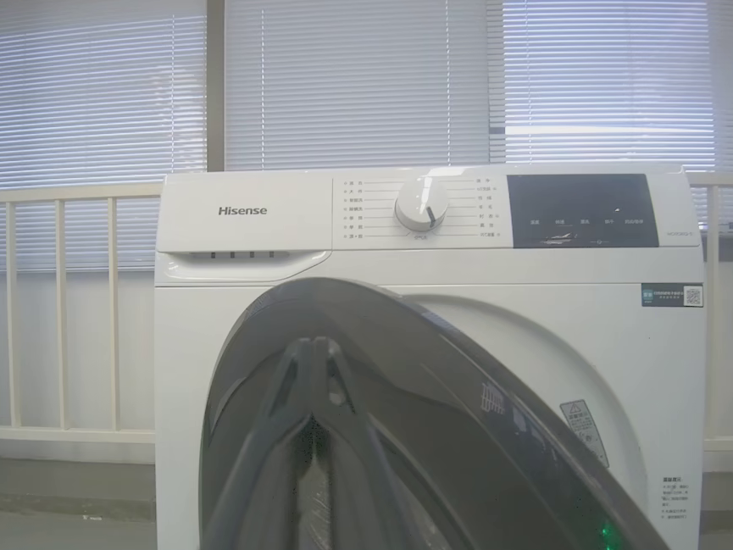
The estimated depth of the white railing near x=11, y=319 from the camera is 1.06 metres.
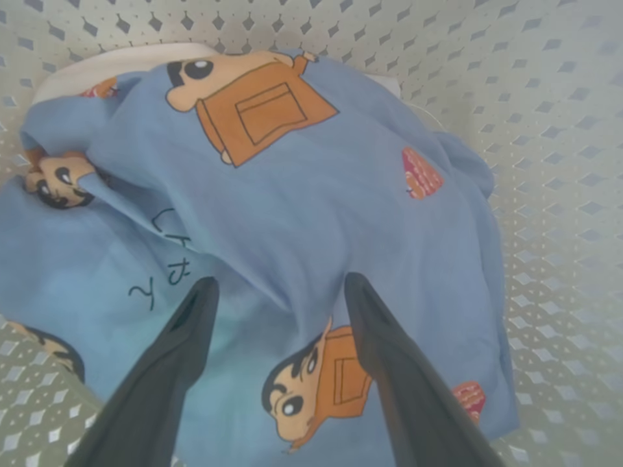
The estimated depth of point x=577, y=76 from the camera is 0.12 metres.
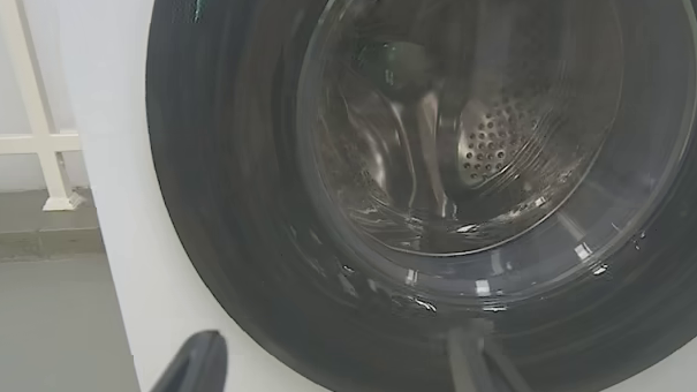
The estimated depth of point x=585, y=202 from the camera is 0.48 metres.
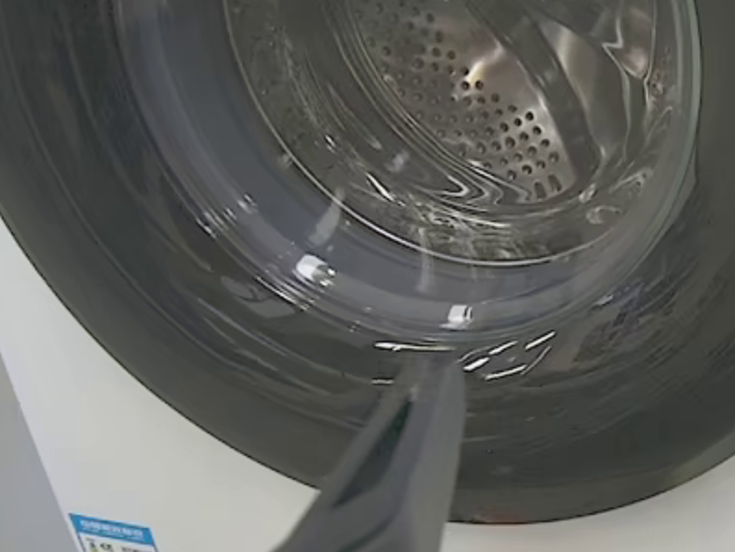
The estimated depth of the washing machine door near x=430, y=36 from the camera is 0.47 metres.
